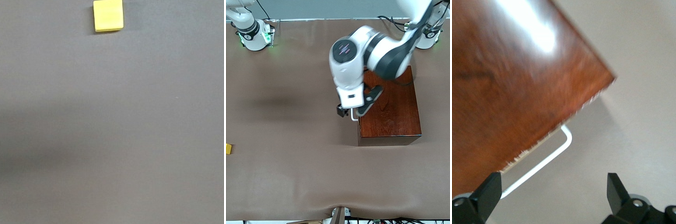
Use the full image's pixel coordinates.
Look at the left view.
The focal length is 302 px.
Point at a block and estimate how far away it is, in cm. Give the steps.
Location: (108, 15)
Edges: (93, 16), (124, 14)
Size in the image = √((124 − 93)² + (16 − 14)²) = 31 px
Actual size ≈ 5.2 cm
Depth = focal length × actual size ÷ size in the image = 302 × 5.2 ÷ 31 = 50.7 cm
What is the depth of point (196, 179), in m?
0.625
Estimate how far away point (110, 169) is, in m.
0.623
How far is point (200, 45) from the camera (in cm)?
56.7
